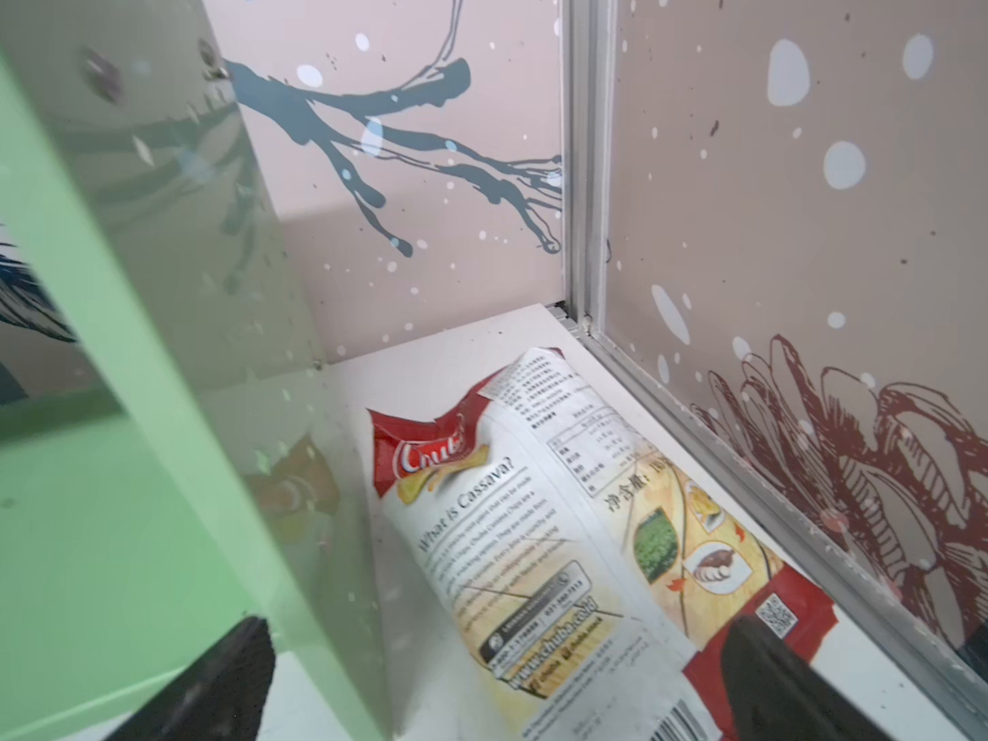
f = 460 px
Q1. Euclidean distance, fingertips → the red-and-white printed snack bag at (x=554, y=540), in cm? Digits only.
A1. 15.6

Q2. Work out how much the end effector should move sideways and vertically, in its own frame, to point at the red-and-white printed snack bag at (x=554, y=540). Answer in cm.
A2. right by 3.2, down by 9.5

